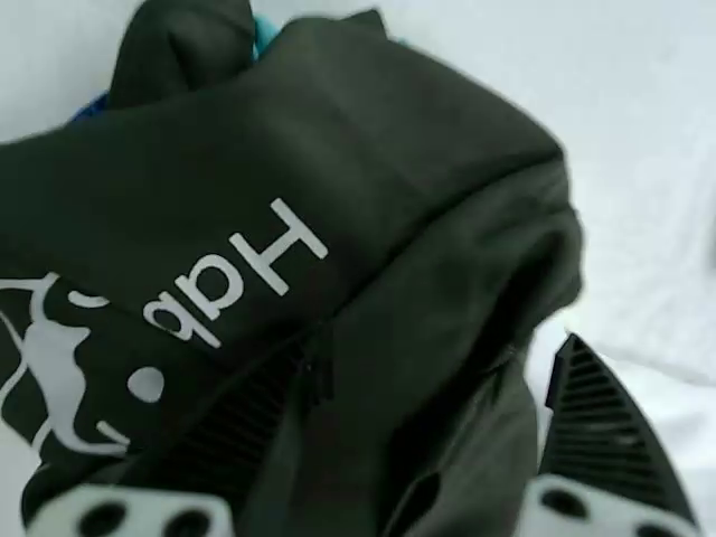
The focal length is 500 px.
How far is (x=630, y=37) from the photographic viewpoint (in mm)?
219

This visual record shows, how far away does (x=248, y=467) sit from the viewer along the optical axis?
0.283 feet

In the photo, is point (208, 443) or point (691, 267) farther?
point (691, 267)

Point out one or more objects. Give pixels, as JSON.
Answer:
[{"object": "black shirt", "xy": [336, 169]}]

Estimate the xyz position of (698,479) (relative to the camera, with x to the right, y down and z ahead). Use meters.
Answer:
(0.140, 0.087, 0.207)

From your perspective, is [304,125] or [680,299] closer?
[304,125]

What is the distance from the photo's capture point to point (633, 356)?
0.218 metres

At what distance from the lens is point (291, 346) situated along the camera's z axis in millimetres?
120

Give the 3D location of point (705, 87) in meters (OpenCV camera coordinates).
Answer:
(0.147, -0.077, 0.214)

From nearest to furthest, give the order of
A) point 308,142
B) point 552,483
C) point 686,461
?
1. point 552,483
2. point 308,142
3. point 686,461

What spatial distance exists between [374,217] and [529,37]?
0.475 ft

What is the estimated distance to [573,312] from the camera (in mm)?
222

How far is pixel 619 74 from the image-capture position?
220 millimetres

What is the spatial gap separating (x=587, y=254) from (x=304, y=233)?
144 mm

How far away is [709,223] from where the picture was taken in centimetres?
21.4

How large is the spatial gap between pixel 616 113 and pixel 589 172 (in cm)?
2.8

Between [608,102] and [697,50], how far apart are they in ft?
0.139

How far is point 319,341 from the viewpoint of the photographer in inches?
4.86
